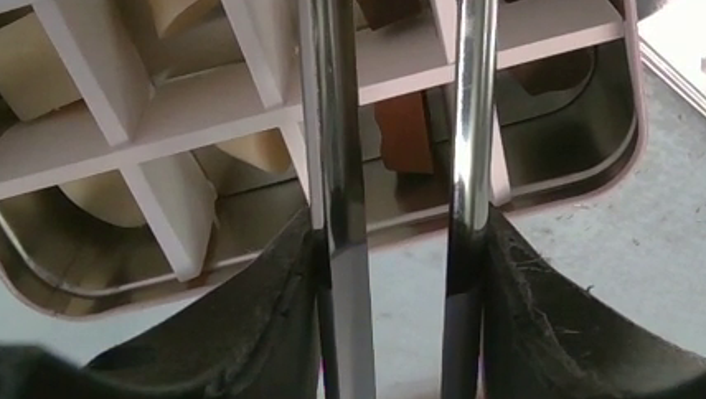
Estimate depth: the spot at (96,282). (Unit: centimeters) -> Somewhere near 22.4 centimeters.
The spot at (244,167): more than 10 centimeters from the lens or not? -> yes
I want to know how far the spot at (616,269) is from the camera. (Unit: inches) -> Its depth is about 10.8 inches.
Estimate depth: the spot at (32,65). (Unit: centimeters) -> Approximately 20.4 centimeters.
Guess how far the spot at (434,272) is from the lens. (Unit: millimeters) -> Estimated at 276 millimeters.
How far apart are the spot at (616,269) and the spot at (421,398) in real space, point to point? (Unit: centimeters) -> Roughly 10.3 centimeters.
